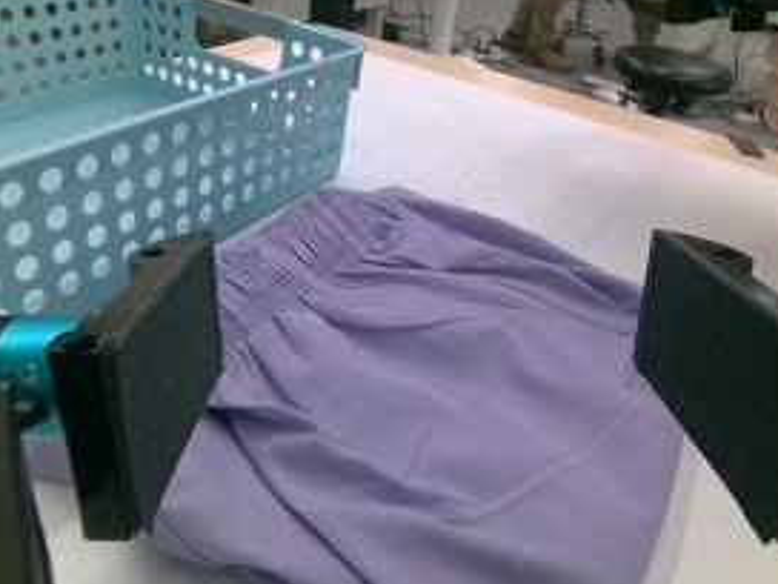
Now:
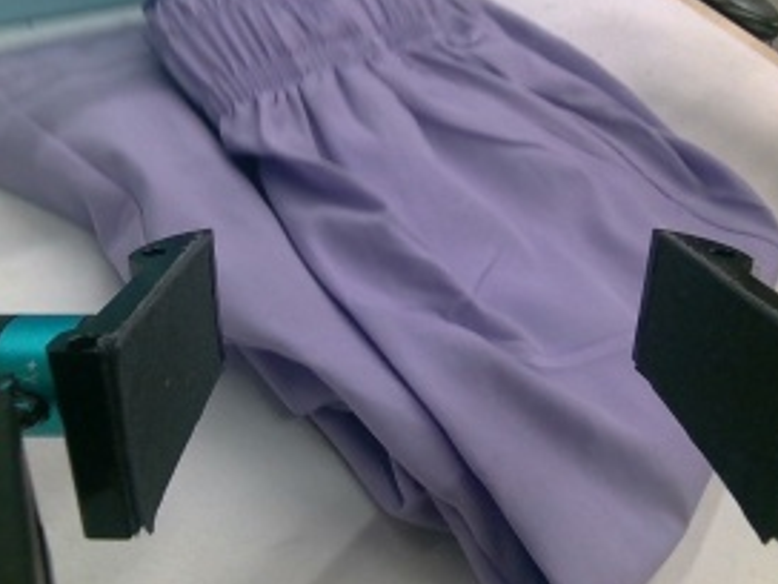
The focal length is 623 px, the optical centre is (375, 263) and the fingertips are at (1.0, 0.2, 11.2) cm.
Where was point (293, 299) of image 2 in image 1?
[257, 519]
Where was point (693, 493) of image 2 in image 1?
out of view
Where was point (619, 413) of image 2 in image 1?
[538, 543]
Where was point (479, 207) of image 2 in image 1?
[410, 391]
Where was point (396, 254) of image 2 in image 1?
[332, 460]
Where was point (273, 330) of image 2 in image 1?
[243, 550]
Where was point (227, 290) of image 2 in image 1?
[208, 527]
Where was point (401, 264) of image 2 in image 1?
[338, 467]
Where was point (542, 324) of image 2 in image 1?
[470, 478]
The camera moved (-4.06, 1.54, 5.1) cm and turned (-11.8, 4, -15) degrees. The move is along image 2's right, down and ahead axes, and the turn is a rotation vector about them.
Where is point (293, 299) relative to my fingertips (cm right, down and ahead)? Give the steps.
Same point in image 1: (257, 519)
Lens distortion: small
With the camera's turn undone = (257, 519) rotated by (11.8, -4, 15) degrees = (175, 341)
Disparity in x = 175 − 293 = -118 px
Pixels from centre = 175 − 375 = -200 px
Depth = (focal length × move right − pixels from centre × move ahead) ÷ disparity = (623 × (-4.06) − (-200) × 5.1) ÷ (-118) = (-2529.38 − (-1020)) ÷ (-118) = -1509.38 ÷ (-118) = 12.8 cm
Right of the camera = (x − centre x) × depth ÷ focal length = (293 − 375) × 12.8 ÷ 623 = -1.7 cm
Down from the camera = (y − centre y) × depth ÷ focal length = (299 − 263) × 12.8 ÷ 623 = 0.7 cm
From the fingertips = (right, down, depth) − fingertips = (-1.7, 0.7, 12.8) − (1.0, 0.2, 11.2) = (-2.7, 0.5, 1.6) cm
Between the fingers? maybe
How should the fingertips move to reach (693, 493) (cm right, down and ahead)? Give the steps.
Same point in image 1: out of view, so can't triangulate
Depth by eye ≈ 14.7 cm
Right of the camera = (x − centre x) × depth ÷ focal length = (693 − 375) × 14.7 ÷ 623 = 7.5 cm
Down from the camera = (y − centre y) × depth ÷ focal length = (493 − 263) × 14.7 ÷ 623 = 5.4 cm
From the fingertips = (right, down, depth) − fingertips = (7.5, 5.4, 14.7) − (1.0, 0.2, 11.2) = (6.5, 5.2, 3.5) cm
Between the fingers? no
